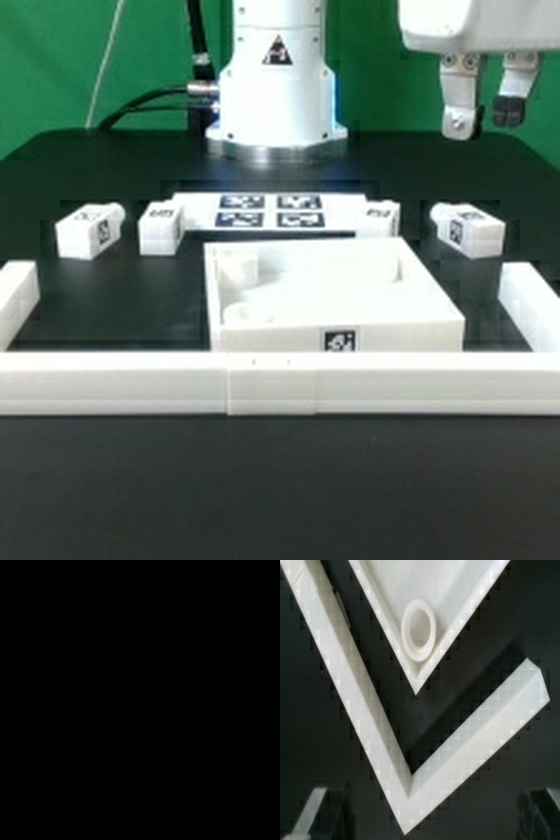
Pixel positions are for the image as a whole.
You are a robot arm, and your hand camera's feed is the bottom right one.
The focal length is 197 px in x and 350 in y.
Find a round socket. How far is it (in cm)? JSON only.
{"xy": [418, 625], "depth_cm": 21.0}
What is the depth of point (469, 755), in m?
0.202
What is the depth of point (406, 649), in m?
0.190
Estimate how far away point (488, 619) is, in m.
0.205
